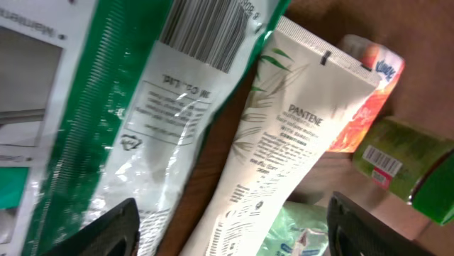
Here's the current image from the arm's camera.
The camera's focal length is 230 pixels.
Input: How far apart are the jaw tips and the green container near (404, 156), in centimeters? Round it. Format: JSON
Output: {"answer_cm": 19}
